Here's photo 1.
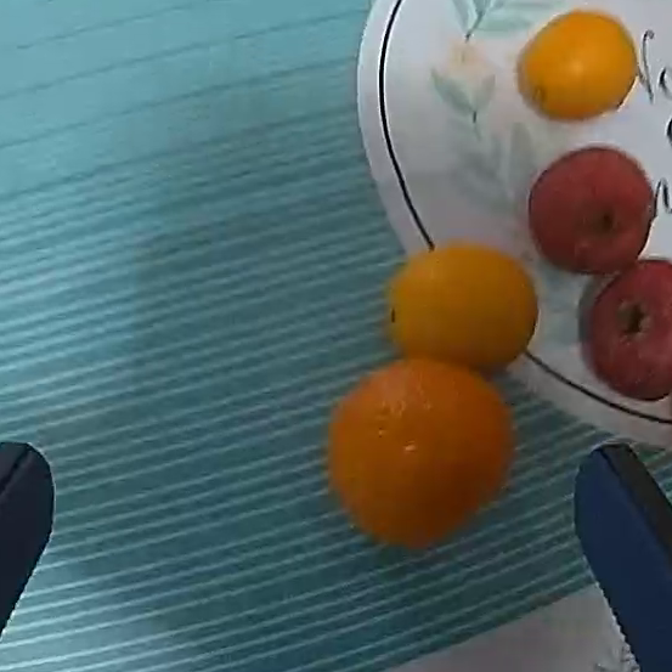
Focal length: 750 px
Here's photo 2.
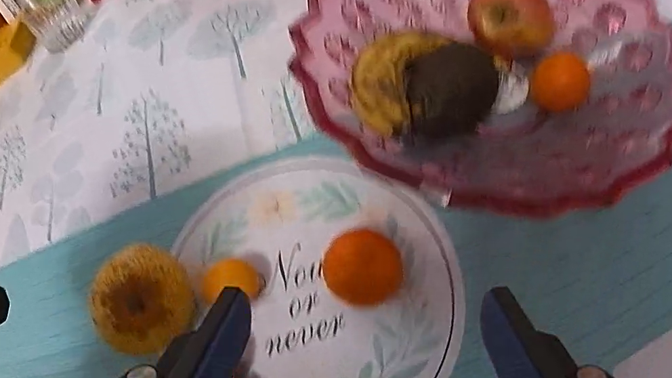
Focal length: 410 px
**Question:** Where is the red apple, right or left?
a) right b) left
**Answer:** a

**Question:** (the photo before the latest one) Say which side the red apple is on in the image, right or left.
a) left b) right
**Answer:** b

